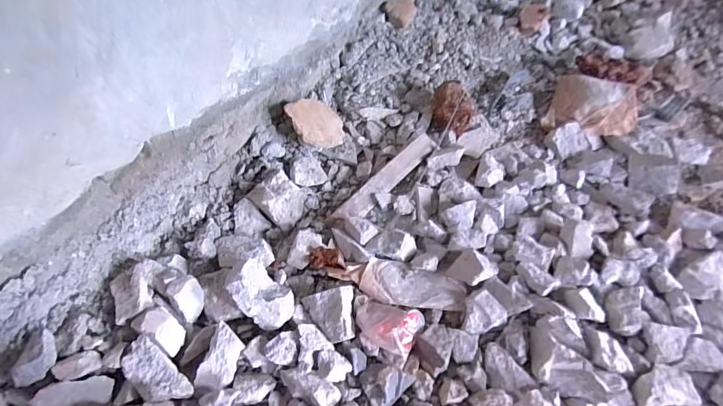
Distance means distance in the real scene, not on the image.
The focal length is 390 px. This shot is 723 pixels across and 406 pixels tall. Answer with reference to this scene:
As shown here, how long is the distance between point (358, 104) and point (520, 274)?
1.561 feet

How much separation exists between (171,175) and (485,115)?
636mm

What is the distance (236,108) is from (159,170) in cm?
17.6

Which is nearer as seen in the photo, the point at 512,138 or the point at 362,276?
the point at 362,276

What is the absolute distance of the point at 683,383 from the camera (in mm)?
523

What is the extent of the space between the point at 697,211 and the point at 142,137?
89.5 centimetres

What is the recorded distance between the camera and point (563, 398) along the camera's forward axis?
534 mm

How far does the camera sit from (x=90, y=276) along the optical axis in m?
0.555

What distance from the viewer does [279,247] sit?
656 mm

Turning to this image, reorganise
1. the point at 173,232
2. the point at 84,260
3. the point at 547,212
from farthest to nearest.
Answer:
1. the point at 547,212
2. the point at 173,232
3. the point at 84,260

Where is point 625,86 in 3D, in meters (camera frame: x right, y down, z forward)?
(0.555, -0.245, 0.818)

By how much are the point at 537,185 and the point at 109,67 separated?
68.6cm

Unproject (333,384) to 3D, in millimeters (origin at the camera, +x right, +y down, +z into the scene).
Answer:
(-38, 240, 515)

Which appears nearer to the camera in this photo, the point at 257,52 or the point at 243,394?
the point at 243,394

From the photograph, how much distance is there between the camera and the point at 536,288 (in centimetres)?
58.7

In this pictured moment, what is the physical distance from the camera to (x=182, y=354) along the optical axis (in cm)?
52.9

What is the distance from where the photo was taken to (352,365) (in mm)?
532

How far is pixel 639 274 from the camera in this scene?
0.614 m

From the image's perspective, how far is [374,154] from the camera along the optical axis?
77.9cm

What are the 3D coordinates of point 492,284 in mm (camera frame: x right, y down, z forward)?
(198, 123, 590)

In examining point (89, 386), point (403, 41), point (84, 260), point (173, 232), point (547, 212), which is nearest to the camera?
point (89, 386)

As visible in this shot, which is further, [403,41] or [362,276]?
[403,41]

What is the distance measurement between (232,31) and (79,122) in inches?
9.95
